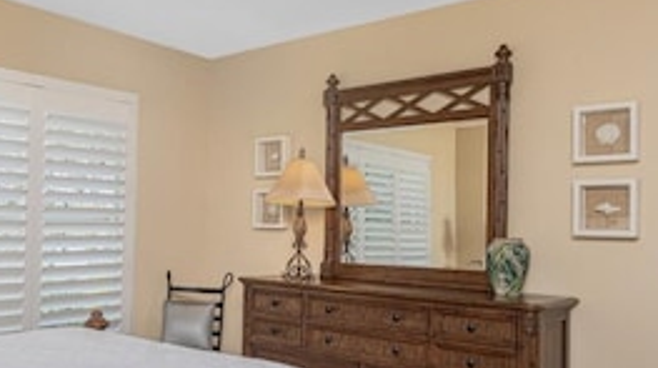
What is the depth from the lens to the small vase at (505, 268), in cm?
306.8
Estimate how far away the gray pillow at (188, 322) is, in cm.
411.3
